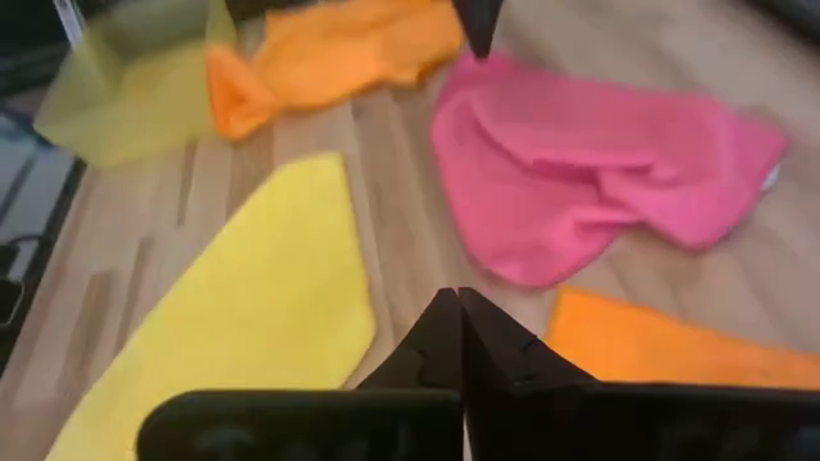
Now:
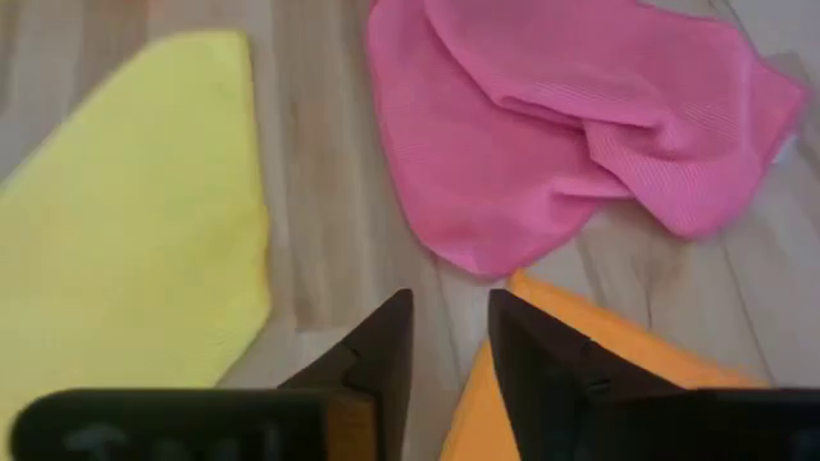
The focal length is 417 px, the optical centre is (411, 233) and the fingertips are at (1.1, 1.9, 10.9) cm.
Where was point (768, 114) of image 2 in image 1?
[753, 153]
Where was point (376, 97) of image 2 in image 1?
[439, 175]
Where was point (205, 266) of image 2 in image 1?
[326, 308]
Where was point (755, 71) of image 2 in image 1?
[737, 125]
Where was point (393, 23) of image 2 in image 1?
[450, 122]
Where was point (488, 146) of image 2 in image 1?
[525, 197]
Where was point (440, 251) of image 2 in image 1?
[495, 271]
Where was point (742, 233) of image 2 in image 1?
[749, 242]
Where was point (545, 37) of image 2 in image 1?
[559, 118]
